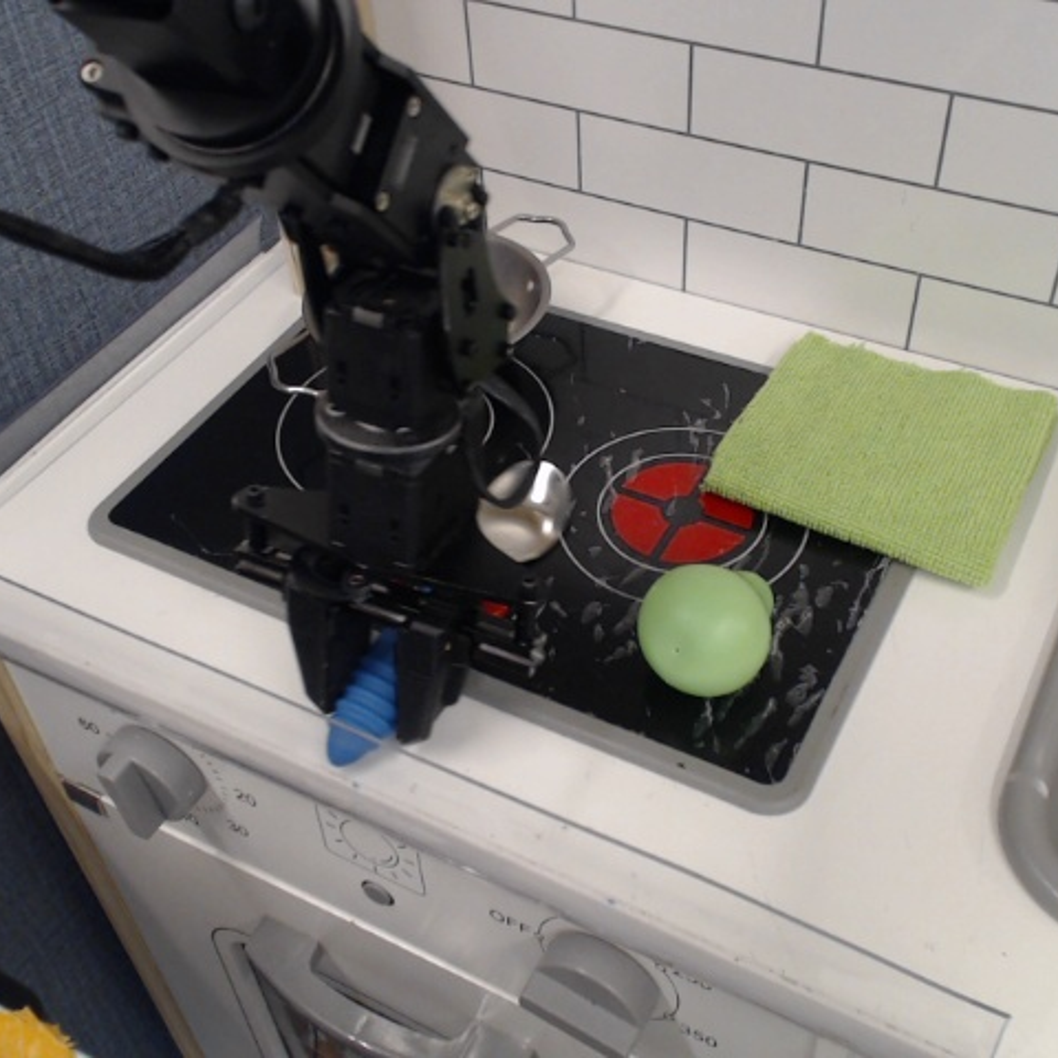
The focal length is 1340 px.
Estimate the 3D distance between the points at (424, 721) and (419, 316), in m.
0.131
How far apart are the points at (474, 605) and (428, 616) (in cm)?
1.7
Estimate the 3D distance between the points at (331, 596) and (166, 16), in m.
0.212
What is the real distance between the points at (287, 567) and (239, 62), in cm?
20.4
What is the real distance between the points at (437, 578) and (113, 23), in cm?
18.8
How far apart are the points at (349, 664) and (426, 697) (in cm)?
4.1
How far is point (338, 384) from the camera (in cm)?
35.9
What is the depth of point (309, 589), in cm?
40.0
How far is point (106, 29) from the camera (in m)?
0.232
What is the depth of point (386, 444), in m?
0.355
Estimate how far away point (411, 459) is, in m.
0.363
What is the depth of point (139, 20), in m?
0.225
